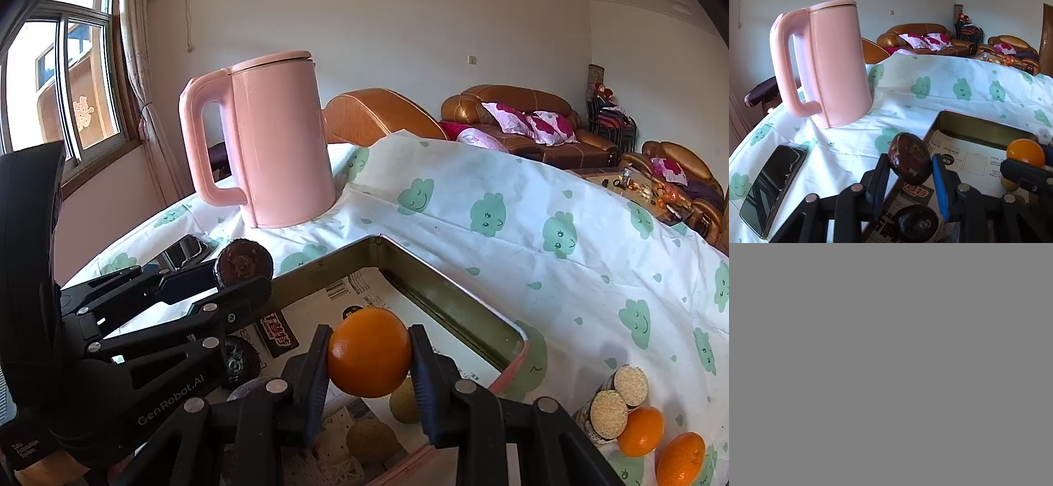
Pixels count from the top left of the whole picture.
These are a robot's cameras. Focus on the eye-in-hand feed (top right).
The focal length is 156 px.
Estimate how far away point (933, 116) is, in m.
0.260
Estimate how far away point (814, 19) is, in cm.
15.5
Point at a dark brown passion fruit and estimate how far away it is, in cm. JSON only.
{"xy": [910, 158], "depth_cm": 10.7}
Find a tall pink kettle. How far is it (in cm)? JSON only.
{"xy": [826, 62], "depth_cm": 20.0}
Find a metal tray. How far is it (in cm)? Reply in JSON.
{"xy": [981, 123], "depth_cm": 19.8}
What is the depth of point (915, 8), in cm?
267.7
